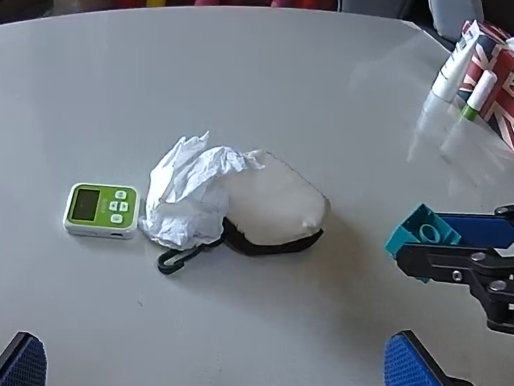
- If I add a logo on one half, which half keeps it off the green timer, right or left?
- Right
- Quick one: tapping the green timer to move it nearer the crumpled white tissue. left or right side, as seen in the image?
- Left
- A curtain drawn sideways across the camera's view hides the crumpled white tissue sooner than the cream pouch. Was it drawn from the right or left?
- Left
